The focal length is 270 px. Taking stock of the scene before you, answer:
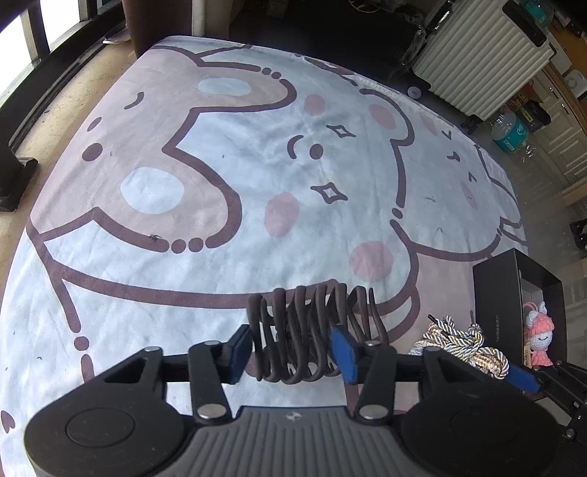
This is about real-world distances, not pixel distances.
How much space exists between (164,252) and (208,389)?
16.0 cm

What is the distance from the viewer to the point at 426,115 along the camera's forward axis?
367 mm

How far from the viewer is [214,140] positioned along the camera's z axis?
24.5 centimetres

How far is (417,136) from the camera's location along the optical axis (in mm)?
345

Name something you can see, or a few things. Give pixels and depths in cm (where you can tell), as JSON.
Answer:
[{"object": "blanket", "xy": [220, 184], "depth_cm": 23.2}, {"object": "water bottle", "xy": [508, 130]}]

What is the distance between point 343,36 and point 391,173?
1.761 feet

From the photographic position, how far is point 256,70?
293 mm

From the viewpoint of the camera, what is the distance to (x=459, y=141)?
0.381 meters

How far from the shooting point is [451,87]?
0.636 meters

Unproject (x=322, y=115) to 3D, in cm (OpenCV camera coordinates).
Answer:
(3.6, -18.7, 29.6)

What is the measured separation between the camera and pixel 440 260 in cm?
28.0

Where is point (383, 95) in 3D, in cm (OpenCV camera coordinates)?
(14.1, -26.7, 34.6)

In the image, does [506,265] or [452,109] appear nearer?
[506,265]

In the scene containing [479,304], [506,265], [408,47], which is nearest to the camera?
[506,265]

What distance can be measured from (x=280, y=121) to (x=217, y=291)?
199 mm

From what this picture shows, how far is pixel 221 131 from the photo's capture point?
0.822ft

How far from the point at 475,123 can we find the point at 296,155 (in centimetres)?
90.6

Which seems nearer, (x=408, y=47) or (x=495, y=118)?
(x=408, y=47)
